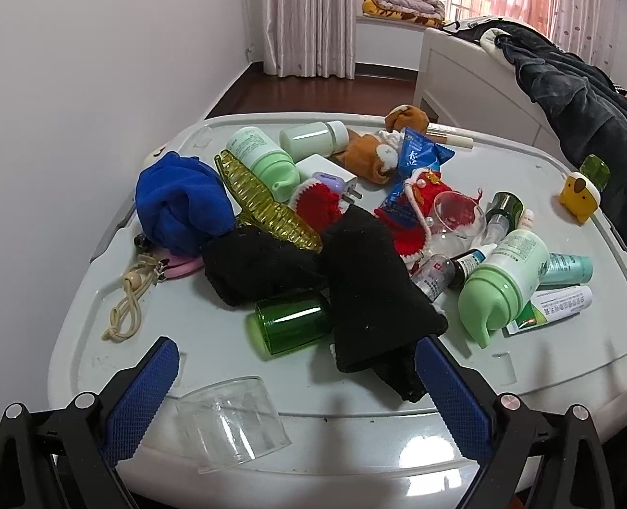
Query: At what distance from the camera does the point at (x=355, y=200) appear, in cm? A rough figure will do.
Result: 27
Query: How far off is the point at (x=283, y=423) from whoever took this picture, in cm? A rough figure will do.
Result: 14
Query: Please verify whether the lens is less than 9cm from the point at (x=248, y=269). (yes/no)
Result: No
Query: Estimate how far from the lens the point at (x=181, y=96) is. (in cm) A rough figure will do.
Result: 76
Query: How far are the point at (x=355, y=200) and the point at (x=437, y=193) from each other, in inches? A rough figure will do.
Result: 3
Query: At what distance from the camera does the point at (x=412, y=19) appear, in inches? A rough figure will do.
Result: 53
